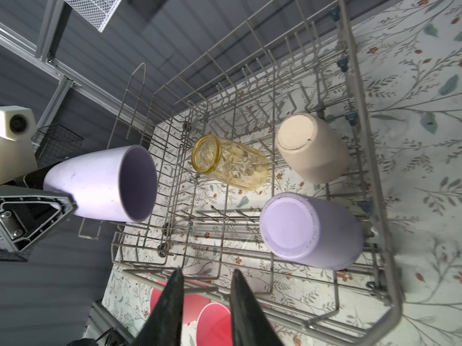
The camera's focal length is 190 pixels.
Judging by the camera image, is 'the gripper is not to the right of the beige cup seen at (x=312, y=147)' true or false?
True
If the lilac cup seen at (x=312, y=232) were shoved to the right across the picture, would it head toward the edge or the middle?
The edge
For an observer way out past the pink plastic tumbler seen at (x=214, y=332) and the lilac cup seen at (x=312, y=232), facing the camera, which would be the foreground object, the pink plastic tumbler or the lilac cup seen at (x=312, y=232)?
The pink plastic tumbler
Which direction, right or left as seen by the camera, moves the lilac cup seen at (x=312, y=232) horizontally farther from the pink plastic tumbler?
Right
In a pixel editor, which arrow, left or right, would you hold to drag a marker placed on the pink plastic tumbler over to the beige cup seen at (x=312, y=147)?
Right
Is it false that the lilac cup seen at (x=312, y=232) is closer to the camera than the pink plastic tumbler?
No
